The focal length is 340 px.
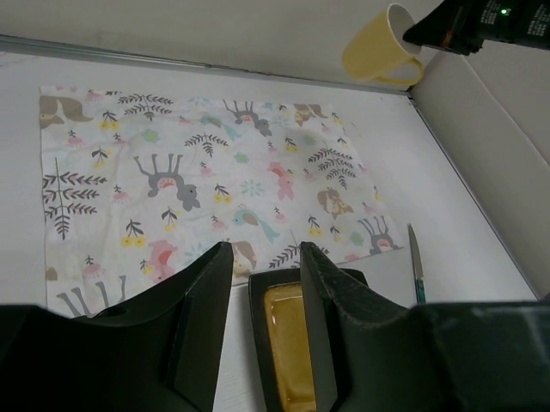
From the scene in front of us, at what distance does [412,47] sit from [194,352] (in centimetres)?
53.0

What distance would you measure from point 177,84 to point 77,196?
0.923ft

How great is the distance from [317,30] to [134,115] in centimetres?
41.6

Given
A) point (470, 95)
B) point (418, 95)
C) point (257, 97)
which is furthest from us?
point (418, 95)

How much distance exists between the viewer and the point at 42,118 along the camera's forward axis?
1.510 feet

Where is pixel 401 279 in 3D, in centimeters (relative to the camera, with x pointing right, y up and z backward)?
(21.4, -11.8, -57.8)

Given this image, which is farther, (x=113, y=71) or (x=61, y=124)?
(x=113, y=71)

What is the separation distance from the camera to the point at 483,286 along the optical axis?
2.139 feet

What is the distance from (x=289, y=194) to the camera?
1.863ft

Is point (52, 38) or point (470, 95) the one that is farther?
point (470, 95)

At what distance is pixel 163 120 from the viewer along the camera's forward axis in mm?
541

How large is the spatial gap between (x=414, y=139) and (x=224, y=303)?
0.812 m

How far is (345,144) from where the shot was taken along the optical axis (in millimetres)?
701

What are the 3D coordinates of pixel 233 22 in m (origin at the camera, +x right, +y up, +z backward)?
(-0.082, 0.350, -0.620)

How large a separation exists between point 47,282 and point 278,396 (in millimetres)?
282

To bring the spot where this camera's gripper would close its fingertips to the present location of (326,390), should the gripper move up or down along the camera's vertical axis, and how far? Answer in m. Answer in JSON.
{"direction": "down", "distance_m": 0.026}

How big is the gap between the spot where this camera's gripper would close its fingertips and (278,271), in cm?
31.0

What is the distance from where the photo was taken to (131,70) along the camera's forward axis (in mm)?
571

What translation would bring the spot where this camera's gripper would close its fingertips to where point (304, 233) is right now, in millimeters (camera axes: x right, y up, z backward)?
(50, -21, -391)

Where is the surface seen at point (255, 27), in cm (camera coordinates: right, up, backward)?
(-4.2, 35.3, -64.3)

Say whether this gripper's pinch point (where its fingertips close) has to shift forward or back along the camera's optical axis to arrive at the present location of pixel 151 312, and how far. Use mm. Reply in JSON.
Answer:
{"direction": "back", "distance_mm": 77}

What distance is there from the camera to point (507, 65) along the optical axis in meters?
0.753

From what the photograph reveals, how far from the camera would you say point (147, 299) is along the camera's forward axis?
0.082 metres

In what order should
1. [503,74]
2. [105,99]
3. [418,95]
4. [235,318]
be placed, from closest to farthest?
[235,318], [105,99], [503,74], [418,95]

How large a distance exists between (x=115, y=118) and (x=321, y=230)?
14.44 inches

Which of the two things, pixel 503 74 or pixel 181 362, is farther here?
pixel 503 74

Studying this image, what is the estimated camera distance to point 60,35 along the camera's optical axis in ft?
1.783
